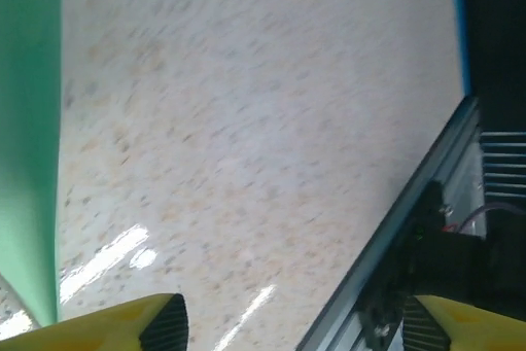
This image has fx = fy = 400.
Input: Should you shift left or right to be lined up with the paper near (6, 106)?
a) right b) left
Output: b
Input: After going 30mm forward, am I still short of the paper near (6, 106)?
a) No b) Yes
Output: b
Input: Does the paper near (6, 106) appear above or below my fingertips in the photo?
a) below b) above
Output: b
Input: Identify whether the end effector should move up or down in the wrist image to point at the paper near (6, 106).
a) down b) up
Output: b
